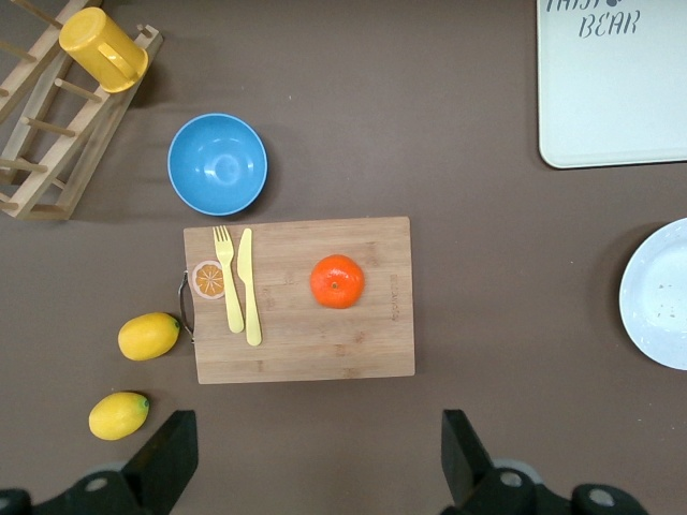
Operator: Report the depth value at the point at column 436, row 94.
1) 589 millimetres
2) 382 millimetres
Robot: 1
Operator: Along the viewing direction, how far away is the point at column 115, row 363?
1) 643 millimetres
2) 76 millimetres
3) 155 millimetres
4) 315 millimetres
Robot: 1
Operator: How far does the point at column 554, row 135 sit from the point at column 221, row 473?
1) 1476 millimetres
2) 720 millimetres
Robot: 2
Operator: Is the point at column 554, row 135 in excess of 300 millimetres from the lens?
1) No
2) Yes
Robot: 2
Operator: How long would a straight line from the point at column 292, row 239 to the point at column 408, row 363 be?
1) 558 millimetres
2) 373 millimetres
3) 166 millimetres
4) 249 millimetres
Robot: 4
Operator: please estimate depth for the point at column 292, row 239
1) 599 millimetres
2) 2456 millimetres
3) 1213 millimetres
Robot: 1
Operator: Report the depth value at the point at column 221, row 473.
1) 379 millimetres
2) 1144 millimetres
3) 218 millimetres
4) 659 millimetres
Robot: 4
